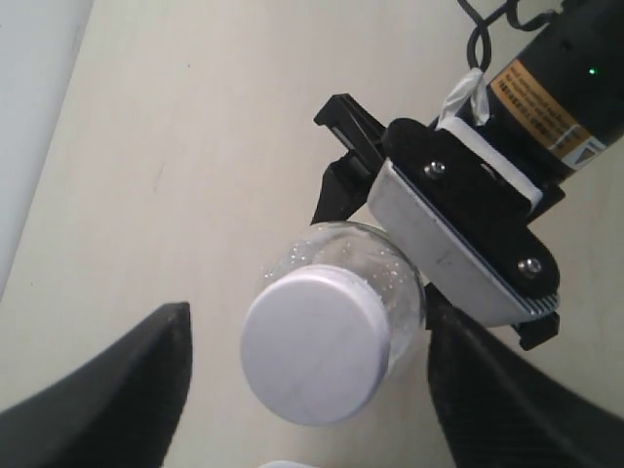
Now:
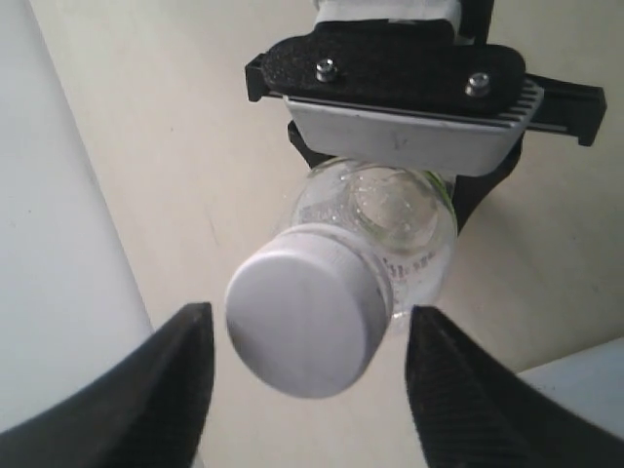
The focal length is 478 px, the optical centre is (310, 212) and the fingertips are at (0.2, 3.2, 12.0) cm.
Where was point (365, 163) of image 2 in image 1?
[396, 249]
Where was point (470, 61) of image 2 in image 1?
[531, 247]
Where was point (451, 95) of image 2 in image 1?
[507, 259]
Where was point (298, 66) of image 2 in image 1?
[416, 149]
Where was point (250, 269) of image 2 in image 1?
[296, 285]
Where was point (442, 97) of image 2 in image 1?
[499, 255]
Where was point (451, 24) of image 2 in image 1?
[531, 207]
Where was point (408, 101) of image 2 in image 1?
[475, 240]
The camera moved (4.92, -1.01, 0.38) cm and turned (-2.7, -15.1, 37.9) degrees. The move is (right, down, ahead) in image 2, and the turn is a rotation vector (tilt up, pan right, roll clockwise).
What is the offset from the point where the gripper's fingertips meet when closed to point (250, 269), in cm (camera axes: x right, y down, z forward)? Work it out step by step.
Same point in image 1: (296, 285)
Lens distortion: small
Without the rotation = (296, 285) rotated by (2.7, 15.1, -37.9) degrees = (457, 218)
Parallax in x = 457 − 250 = 207 px
Pixels from centre = 457 − 310 = 147 px
Depth = (focal length × move right − pixels from centre × move ahead) ÷ parallax = (478 × 4.92 − 147 × 0.38) ÷ 207 = (2351.76 − 55.86) ÷ 207 = 2295.9 ÷ 207 = 11.1 cm
Right of the camera = (x − centre x) × depth ÷ focal length = (250 − 310) × 11.1 ÷ 478 = -1.4 cm
Down from the camera = (y − centre y) × depth ÷ focal length = (269 − 212) × 11.1 ÷ 478 = 1.3 cm
Offset = (right, down, depth) − fingertips = (-1.4, 1.3, 11.1) − (0.2, 3.2, 12.0) = (-1.6, -1.9, -0.9) cm
Between the fingers? no
